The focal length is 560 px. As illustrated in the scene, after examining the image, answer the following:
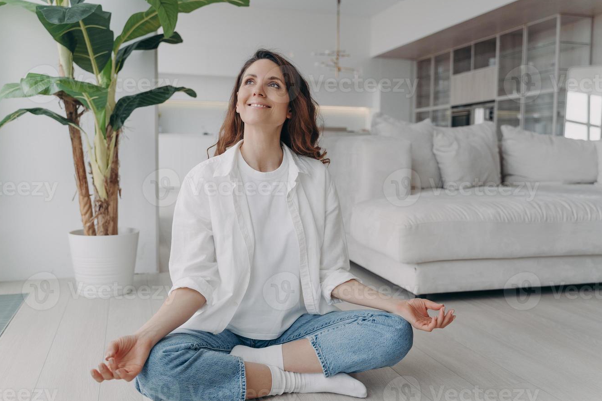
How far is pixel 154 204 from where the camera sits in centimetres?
307

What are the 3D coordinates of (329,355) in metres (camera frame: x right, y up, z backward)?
(0.08, -0.40, -1.45)

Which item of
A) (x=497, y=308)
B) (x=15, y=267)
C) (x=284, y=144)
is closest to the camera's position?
(x=284, y=144)

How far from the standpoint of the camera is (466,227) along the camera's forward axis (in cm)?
246

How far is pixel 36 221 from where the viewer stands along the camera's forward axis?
2.93 metres

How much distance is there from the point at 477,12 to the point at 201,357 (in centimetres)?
555

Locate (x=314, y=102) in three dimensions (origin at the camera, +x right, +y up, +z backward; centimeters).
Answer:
(4, 30, -172)

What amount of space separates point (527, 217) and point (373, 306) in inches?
54.5

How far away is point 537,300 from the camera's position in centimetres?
256

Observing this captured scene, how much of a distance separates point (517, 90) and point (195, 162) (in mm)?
4318

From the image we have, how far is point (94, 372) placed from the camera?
1094 millimetres

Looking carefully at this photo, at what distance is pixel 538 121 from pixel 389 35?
107 inches

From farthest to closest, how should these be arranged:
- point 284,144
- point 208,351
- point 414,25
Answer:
point 414,25
point 284,144
point 208,351

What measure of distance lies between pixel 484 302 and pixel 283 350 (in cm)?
137

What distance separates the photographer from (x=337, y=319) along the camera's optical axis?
151cm

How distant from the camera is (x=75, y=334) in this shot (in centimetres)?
205

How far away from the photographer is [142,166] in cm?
303

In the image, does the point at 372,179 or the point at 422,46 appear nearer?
the point at 372,179

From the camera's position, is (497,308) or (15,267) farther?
(15,267)

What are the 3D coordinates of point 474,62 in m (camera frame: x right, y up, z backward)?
(2.27, 1.80, -7.25)

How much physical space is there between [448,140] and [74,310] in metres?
2.14

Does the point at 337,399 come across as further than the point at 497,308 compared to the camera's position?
No

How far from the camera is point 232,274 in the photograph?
1461 mm
